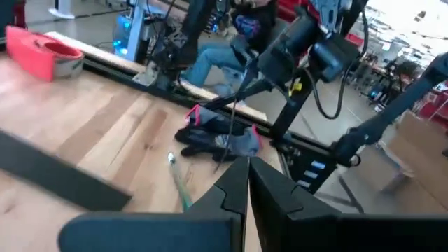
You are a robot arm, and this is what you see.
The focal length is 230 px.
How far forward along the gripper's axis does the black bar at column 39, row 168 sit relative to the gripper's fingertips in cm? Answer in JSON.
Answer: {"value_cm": 18.6}
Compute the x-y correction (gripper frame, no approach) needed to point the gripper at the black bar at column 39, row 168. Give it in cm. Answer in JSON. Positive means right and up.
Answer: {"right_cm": -27.9, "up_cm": -10.9}
